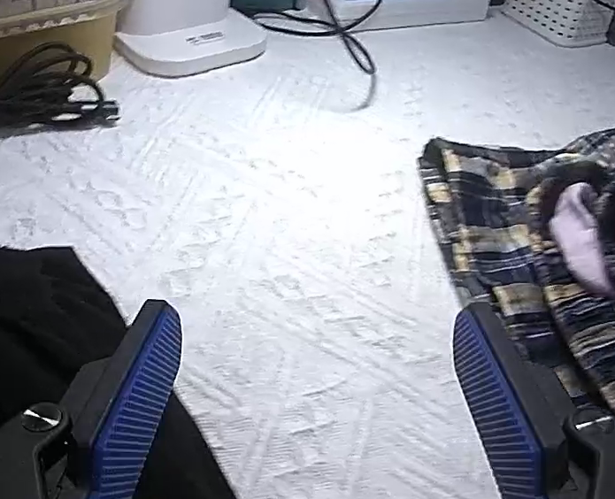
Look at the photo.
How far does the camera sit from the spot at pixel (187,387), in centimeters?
18.6
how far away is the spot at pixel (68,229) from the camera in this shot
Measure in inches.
8.9
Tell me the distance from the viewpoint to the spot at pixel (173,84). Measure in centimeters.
32.6
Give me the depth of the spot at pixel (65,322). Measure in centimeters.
17.3
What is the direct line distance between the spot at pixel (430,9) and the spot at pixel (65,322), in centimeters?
41.5
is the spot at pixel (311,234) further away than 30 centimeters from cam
No.
